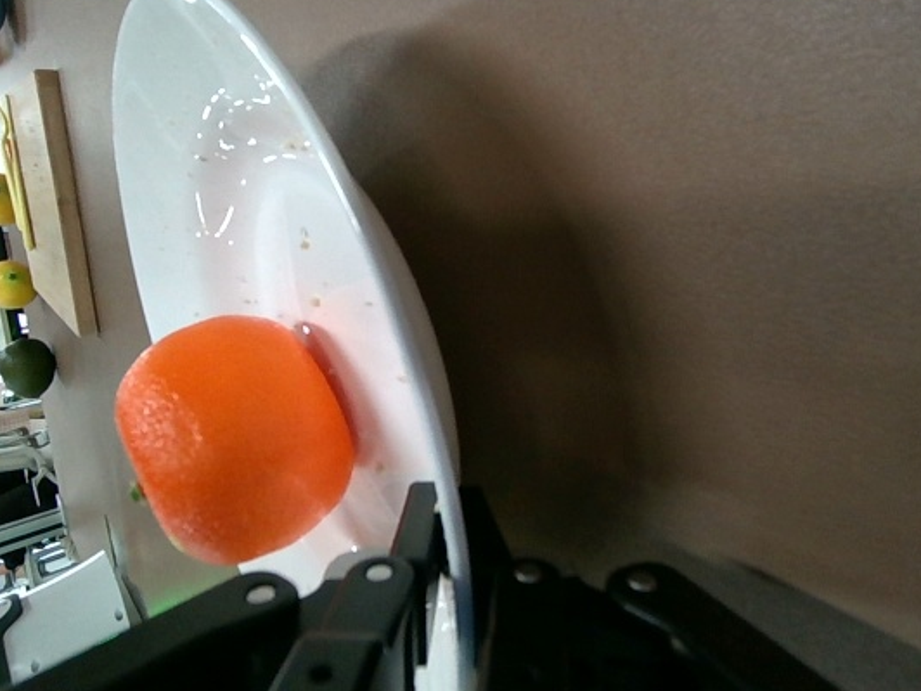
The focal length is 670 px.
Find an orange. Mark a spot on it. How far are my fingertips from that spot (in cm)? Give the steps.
Where the fingertips would meet: at (456, 525), depth: about 16.4 cm
Orange: at (232, 426), depth: about 18.4 cm
Forward = object depth - fingertip depth = 18.4 - 16.4 = 2.0 cm
Right of the fingertips: about -6.3 cm
Down from the fingertips: about -2.0 cm
Distance = sqrt(forward^2 + right^2 + down^2) = sqrt(2.0^2 + (-6.3)^2 + (-2.0)^2) = 6.9 cm
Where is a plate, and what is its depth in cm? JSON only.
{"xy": [248, 219], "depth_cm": 23.8}
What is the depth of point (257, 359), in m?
0.197
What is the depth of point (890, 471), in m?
0.101
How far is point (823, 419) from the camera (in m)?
0.108
